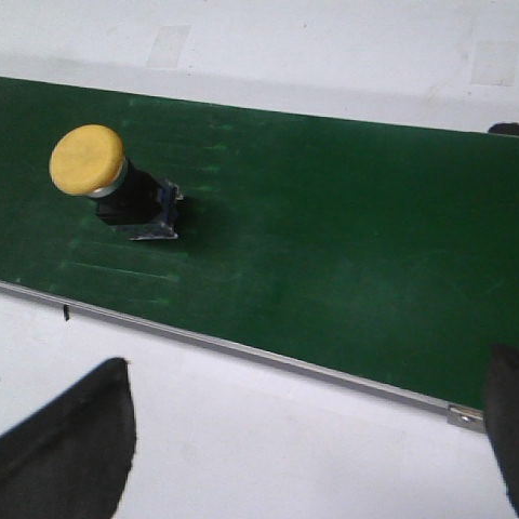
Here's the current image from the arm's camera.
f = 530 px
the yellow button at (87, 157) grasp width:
1.4 inches
